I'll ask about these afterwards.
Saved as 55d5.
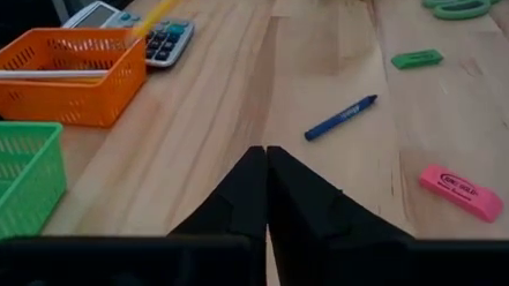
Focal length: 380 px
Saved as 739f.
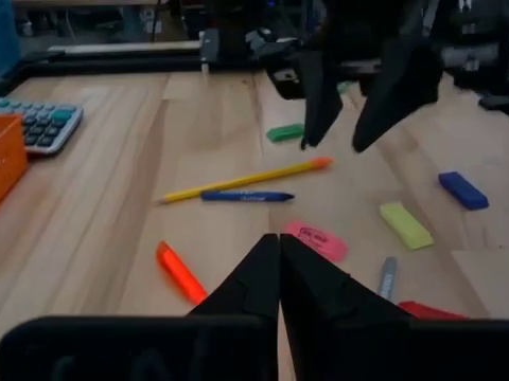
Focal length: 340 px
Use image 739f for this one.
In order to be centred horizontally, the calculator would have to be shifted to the right.
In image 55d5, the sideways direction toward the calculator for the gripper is left.
